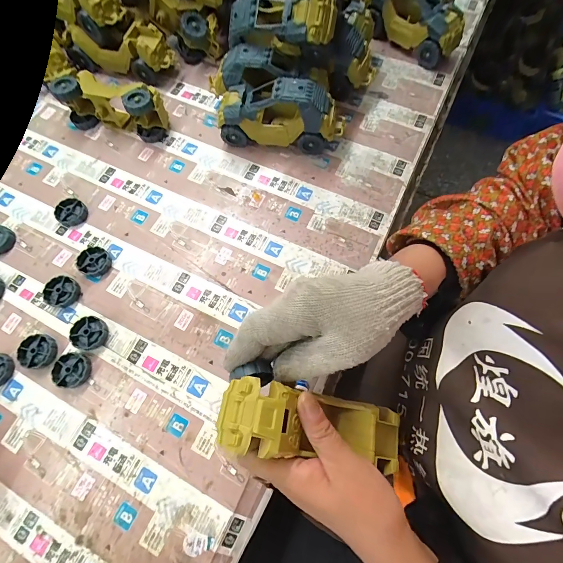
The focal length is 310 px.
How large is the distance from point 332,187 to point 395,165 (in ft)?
0.317

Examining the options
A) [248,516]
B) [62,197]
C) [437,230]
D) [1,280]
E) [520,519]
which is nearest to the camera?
[520,519]

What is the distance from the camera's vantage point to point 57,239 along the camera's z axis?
1.373 ft

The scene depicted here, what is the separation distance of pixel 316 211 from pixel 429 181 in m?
0.920

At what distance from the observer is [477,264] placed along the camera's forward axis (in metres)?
0.273

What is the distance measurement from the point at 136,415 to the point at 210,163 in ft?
1.136

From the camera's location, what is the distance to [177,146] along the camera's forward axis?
18.43 inches

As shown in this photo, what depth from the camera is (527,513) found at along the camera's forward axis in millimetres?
183

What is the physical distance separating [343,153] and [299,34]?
15.3cm

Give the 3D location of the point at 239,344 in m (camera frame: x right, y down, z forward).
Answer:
(-0.034, 0.052, 0.252)

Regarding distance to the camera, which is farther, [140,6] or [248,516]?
[140,6]

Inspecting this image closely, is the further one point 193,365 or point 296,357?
point 193,365

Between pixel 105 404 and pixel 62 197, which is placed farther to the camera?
pixel 62 197

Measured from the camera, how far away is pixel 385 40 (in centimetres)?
48.1

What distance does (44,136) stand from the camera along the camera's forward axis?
1.575ft

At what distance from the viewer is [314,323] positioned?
0.235 metres

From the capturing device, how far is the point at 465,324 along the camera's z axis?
0.863 feet

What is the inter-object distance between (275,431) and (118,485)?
0.217 meters

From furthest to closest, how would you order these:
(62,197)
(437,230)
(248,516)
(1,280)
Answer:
(62,197) > (1,280) > (248,516) > (437,230)

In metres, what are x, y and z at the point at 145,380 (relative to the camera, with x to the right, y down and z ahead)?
(-0.156, 0.113, 0.353)

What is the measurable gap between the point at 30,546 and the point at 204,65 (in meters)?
0.679

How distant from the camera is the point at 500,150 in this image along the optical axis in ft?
3.706

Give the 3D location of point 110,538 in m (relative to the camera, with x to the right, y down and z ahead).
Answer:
(-0.172, 0.258, 0.309)
